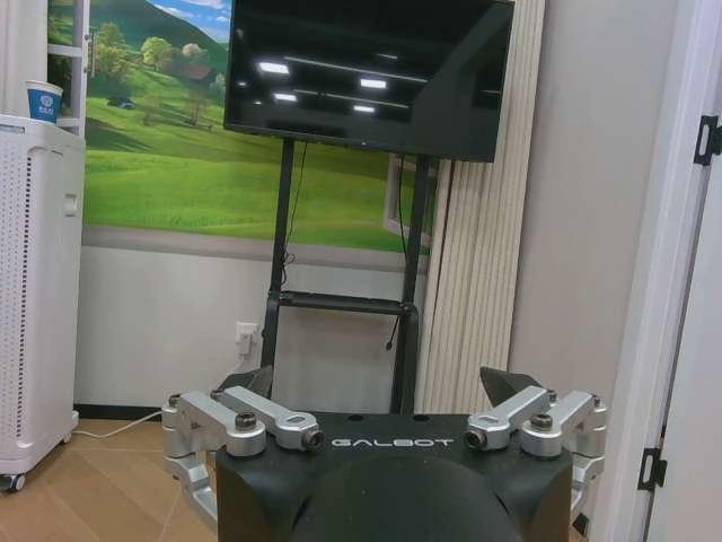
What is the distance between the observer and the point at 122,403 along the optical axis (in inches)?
68.28

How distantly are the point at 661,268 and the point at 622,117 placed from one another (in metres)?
0.48

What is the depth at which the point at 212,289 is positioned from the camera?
1730mm

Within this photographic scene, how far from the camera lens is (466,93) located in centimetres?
152.5

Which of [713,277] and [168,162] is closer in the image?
[713,277]

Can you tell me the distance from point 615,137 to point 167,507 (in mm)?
1720

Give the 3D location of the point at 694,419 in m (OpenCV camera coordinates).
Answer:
(0.928, 0.393, 1.194)

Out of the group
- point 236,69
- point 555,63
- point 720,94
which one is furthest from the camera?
point 555,63

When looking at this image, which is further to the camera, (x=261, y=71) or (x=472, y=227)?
(x=472, y=227)

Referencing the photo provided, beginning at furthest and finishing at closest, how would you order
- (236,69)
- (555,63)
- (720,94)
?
1. (555,63)
2. (236,69)
3. (720,94)

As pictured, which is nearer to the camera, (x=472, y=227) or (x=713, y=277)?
(x=713, y=277)

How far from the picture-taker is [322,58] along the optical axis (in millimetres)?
1450

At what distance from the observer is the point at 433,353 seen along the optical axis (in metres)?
1.74

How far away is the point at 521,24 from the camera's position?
1.66 metres

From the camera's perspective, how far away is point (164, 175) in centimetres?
165.1

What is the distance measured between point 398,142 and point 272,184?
1.705 feet

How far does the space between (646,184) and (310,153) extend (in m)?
1.13

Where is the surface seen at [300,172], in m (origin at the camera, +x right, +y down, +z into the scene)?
(-0.211, -0.403, 1.724)

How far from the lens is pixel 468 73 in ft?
4.97

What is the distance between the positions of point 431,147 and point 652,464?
117.2 cm

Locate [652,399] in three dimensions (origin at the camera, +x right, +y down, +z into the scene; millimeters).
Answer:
(819, 340, 1202)

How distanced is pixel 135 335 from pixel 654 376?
174.7 centimetres

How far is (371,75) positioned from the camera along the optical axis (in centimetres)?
147.7
